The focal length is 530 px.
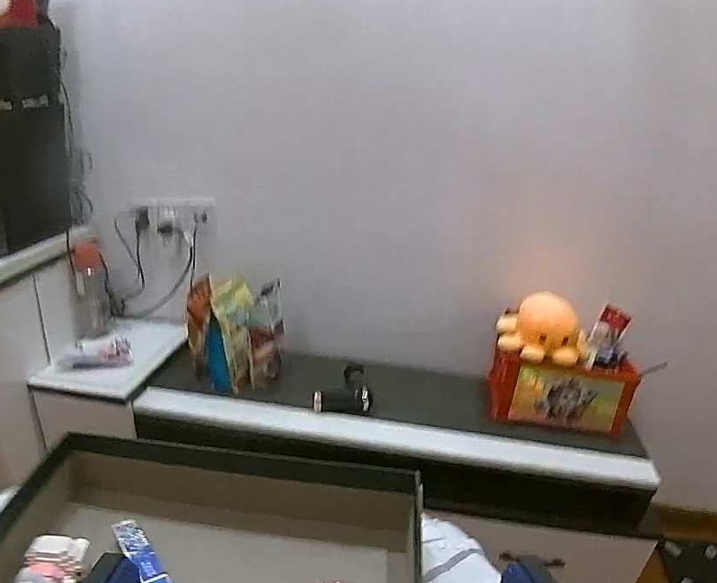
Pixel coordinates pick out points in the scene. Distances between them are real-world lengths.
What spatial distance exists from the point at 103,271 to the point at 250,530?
1173 mm

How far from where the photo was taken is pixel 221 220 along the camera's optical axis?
52.45 inches

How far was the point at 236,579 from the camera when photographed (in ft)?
1.016

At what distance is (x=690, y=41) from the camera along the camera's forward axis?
3.366ft

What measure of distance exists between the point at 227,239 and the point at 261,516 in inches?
41.69

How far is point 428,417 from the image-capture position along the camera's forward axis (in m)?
1.133

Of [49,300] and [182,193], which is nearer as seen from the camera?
[49,300]

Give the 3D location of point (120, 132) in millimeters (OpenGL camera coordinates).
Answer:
(-611, 457, -1291)

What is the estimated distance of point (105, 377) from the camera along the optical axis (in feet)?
3.723

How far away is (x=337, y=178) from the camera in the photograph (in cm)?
126.7

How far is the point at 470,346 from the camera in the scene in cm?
133.8

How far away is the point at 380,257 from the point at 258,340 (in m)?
0.360

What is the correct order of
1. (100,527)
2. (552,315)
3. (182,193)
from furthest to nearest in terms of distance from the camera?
(182,193) > (552,315) > (100,527)

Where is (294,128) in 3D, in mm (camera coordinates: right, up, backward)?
(-144, 397, -1243)

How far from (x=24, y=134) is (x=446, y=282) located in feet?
3.609

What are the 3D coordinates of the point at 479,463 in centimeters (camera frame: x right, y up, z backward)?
(24.4, -33.2, -100.1)

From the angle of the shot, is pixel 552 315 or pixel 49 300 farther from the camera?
pixel 49 300

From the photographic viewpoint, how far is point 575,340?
1.102 m

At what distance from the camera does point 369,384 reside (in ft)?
4.128

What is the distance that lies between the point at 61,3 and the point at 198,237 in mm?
838

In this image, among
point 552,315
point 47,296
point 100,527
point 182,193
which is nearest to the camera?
point 100,527

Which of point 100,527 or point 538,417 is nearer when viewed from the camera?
point 100,527

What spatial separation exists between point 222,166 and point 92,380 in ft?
1.994
